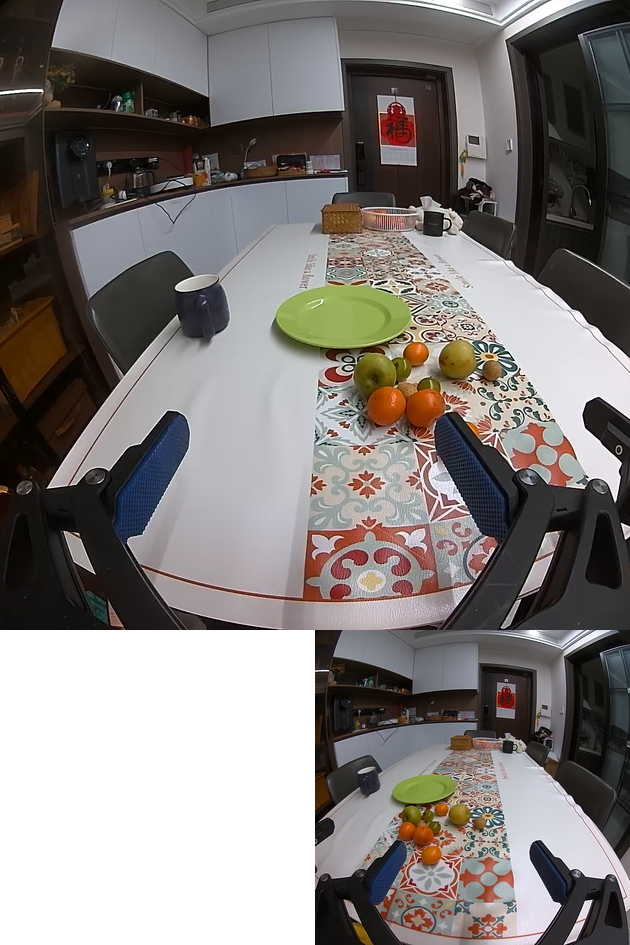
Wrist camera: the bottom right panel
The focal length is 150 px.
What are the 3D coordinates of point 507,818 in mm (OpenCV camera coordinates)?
(90, 80, 374)

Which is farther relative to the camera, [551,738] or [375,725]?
[551,738]

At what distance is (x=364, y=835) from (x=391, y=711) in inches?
90.34

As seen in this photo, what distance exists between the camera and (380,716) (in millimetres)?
1529

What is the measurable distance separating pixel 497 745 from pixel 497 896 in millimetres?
1159

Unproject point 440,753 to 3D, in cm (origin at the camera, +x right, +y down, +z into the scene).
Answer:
(-23.3, -25.1, 105.8)

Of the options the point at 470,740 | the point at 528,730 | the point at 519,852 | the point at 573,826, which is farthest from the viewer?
the point at 528,730

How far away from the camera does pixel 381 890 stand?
0.06 metres

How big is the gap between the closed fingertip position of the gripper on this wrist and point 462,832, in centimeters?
20.5

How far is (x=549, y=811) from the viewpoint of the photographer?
0.41 meters

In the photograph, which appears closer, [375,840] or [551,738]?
[375,840]

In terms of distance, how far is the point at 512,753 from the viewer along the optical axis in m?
1.14

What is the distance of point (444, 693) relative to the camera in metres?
2.07

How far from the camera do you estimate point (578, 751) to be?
5.627 feet

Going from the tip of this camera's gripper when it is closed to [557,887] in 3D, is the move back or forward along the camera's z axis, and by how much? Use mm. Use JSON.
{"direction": "back", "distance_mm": 66}

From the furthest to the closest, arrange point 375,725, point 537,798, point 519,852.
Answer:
1. point 375,725
2. point 537,798
3. point 519,852

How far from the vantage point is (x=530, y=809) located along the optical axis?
16.35 inches

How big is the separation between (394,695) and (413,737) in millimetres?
801

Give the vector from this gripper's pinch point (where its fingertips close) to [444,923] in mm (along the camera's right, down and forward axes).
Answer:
(-35, 142, 12)

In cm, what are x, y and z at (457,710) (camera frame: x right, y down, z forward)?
(-23.8, -125.6, 220.6)

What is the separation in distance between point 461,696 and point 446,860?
2502 mm

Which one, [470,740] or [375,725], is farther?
[375,725]

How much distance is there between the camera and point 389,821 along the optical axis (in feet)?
1.12

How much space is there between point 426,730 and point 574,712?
219.5 centimetres

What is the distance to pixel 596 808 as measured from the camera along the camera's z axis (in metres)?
0.38

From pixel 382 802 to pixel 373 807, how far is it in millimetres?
38

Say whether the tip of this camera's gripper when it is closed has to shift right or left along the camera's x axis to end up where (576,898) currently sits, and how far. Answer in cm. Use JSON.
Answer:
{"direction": "right", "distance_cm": 5.1}
